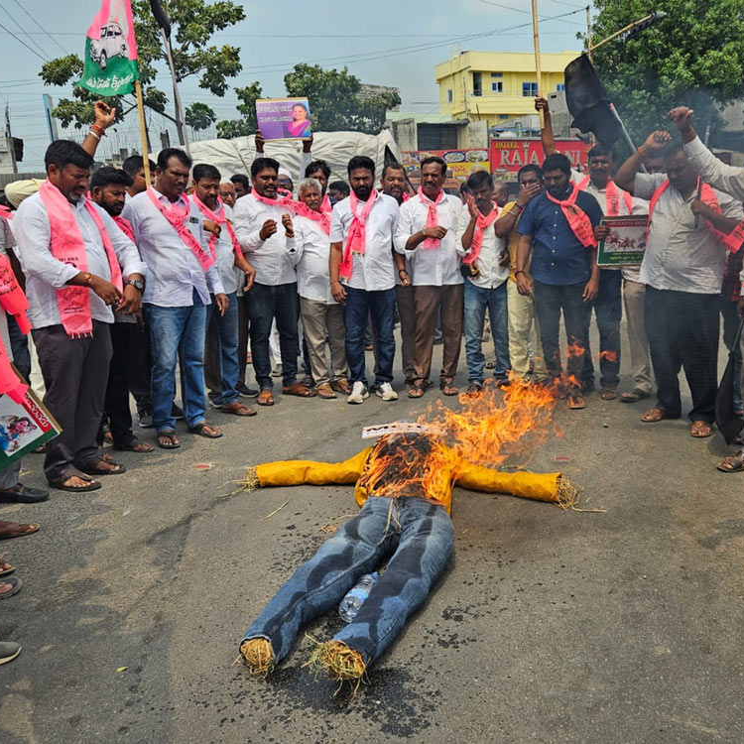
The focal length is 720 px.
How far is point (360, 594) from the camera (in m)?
3.473
